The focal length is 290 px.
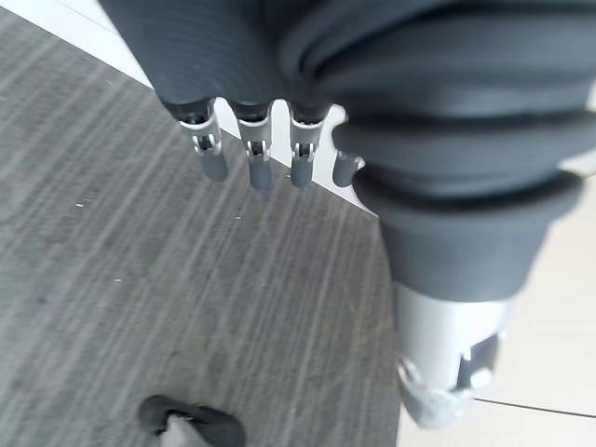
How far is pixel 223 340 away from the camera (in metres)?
0.551

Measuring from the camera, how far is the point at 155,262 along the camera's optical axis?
549 millimetres

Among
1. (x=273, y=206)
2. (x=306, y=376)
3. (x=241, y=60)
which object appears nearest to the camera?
(x=241, y=60)

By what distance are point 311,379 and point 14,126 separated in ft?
2.423

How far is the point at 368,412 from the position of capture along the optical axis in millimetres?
616

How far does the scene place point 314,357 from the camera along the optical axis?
1.995 feet

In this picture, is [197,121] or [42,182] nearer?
[197,121]

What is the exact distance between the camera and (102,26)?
1.840 feet

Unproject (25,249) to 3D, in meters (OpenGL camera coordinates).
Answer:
(-0.459, -0.014, -0.476)

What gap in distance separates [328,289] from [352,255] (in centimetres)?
11.5

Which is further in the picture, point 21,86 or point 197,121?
point 21,86

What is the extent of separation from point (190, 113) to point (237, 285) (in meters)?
0.514

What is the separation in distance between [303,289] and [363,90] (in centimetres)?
61.4

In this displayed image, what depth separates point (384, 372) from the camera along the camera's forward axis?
2.170 feet

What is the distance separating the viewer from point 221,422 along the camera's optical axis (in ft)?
1.643

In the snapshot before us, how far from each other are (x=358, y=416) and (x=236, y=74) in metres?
0.688

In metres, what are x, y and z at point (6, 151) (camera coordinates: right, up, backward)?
(-0.525, 0.158, -0.505)

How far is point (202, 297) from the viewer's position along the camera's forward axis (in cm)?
56.1

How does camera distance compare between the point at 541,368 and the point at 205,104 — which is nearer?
the point at 205,104

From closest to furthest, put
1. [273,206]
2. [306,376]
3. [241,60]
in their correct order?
[241,60] → [306,376] → [273,206]

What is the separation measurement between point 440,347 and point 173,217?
1.972ft

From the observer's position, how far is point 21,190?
498 millimetres

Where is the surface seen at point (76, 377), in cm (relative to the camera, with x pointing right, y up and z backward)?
(-35.4, -21.4, -45.2)
